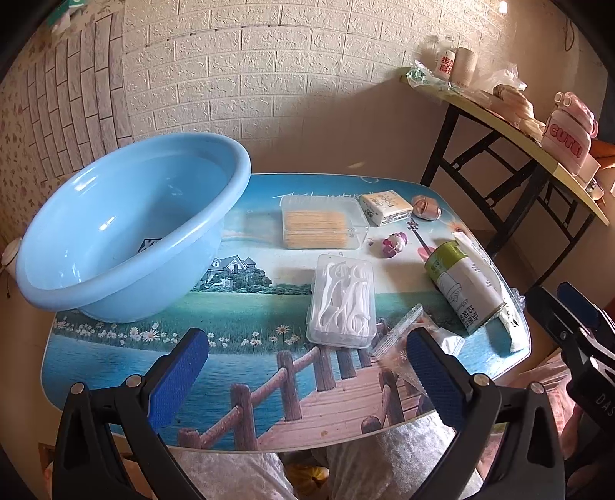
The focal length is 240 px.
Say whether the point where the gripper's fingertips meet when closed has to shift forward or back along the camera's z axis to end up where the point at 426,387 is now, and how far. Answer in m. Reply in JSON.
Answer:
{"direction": "back", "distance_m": 0.051}

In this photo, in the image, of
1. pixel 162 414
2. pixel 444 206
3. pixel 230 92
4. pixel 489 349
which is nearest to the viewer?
pixel 162 414

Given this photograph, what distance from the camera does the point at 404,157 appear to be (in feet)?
2.58

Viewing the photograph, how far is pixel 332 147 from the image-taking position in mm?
744

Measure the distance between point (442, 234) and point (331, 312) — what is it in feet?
0.77

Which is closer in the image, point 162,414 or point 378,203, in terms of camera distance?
point 162,414

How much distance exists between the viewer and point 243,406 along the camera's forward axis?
0.463 ft

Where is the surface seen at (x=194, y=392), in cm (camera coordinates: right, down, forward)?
(-8.4, 9.7, 14.2)

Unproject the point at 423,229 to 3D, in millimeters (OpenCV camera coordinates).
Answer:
(167, -46, 307)

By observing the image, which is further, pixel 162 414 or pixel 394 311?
pixel 394 311

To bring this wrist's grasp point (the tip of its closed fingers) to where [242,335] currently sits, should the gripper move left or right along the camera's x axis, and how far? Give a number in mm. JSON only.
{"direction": "left", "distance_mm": 52}

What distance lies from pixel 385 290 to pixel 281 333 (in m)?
0.11

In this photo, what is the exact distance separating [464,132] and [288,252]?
0.86 meters

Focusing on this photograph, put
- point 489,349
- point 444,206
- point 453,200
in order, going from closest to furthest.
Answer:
point 489,349, point 444,206, point 453,200

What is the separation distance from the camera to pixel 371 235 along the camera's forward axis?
0.28 meters

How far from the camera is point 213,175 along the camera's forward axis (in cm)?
22.9

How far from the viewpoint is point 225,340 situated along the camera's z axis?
0.572 ft

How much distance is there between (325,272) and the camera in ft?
0.67

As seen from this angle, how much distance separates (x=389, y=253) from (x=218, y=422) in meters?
0.23

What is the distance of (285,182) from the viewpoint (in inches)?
13.57

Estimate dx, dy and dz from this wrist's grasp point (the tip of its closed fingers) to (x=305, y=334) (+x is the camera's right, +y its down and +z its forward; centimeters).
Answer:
(-0.1, 2.5, 5.6)

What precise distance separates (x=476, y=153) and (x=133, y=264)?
0.84 meters

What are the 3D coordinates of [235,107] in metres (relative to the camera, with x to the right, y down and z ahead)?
(-0.218, -0.469, 0.588)

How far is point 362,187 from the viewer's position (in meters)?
0.36

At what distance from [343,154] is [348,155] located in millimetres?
18

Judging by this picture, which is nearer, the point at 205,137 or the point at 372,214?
the point at 205,137

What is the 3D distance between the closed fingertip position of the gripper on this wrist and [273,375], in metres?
0.06
